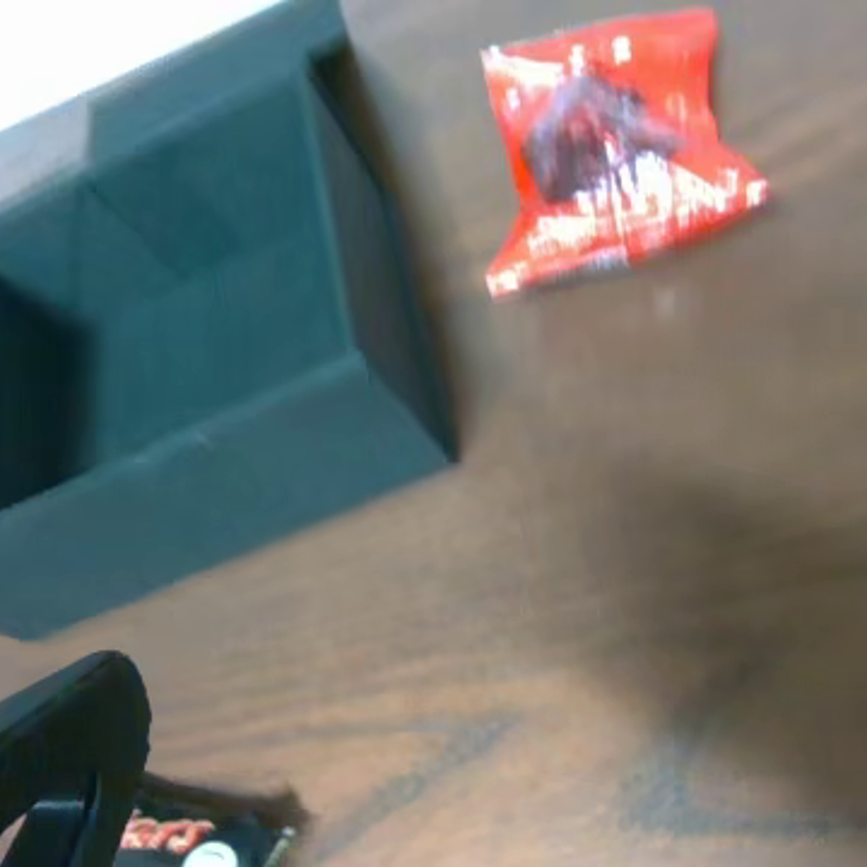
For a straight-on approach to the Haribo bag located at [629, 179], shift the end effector four centimetres to the right and three centimetres up.
